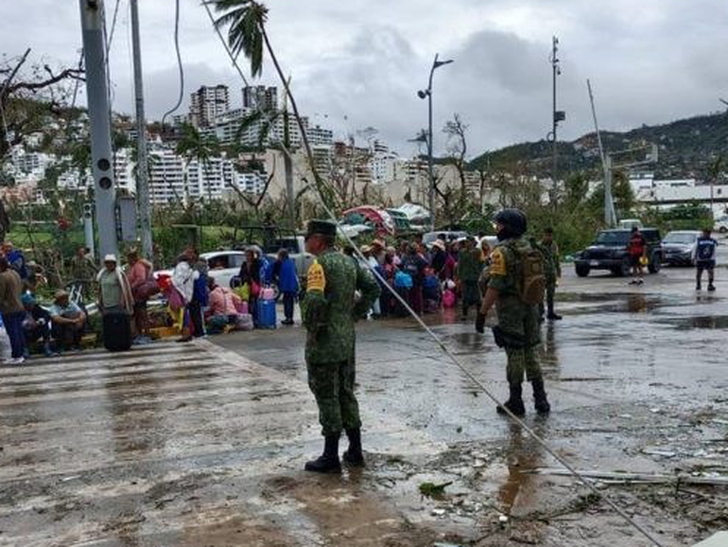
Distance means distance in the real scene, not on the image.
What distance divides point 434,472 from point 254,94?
463 inches

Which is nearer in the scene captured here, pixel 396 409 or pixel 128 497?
pixel 128 497

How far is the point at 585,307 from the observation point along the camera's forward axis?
60.5ft

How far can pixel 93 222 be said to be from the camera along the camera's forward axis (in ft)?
67.7

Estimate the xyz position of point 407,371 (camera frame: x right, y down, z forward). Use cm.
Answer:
(54, 123, 991)

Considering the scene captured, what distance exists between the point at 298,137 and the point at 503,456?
1335 inches

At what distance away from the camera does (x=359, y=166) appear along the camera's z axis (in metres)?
46.9

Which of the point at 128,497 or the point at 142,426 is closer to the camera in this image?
the point at 128,497

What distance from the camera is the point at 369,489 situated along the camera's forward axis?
5.31m

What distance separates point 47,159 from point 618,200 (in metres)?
45.2

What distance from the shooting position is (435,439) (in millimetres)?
6571

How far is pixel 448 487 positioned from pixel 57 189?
26.1 meters

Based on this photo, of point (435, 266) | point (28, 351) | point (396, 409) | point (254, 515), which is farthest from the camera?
point (435, 266)

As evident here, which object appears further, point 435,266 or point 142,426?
point 435,266

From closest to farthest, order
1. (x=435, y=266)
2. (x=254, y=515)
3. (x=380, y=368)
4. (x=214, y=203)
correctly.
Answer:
1. (x=254, y=515)
2. (x=380, y=368)
3. (x=435, y=266)
4. (x=214, y=203)

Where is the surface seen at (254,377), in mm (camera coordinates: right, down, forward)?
(-1356, 1283, 9613)

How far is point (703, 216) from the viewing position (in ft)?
253

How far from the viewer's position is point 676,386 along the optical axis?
881 centimetres

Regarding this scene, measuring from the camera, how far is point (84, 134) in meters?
26.0

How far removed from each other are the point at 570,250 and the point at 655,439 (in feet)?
127

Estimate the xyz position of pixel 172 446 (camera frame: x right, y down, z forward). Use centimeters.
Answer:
(-159, 144, 641)

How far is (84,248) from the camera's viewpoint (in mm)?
18810

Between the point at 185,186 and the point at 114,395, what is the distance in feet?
91.0
